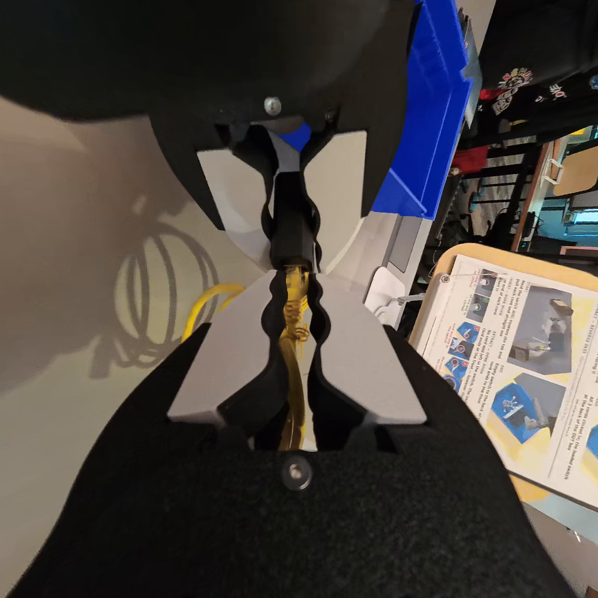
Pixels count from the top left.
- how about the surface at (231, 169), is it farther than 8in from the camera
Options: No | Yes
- No
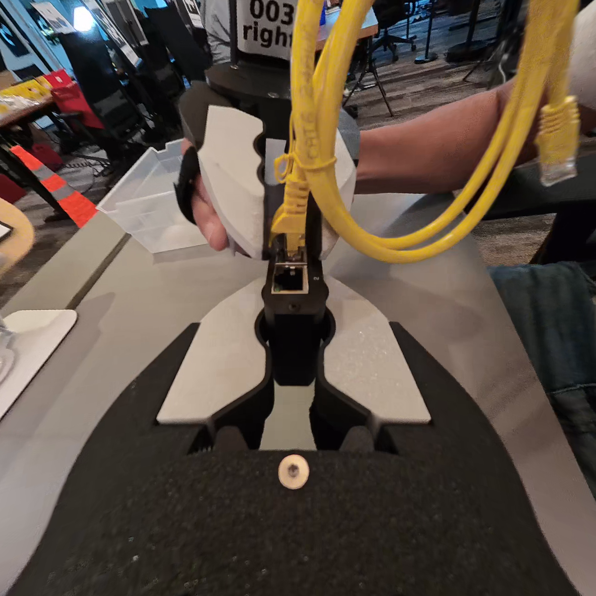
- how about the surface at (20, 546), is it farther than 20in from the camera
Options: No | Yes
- No
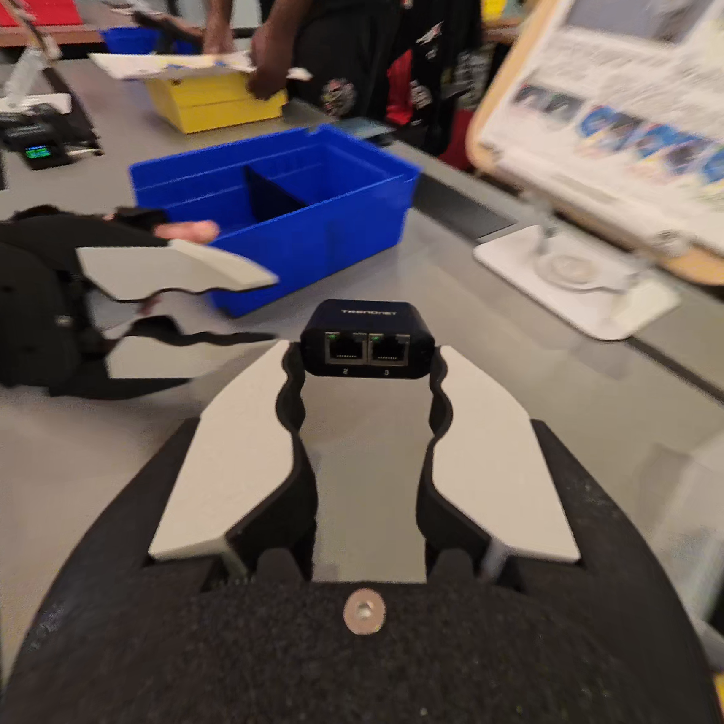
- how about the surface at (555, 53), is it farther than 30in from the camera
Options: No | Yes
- No
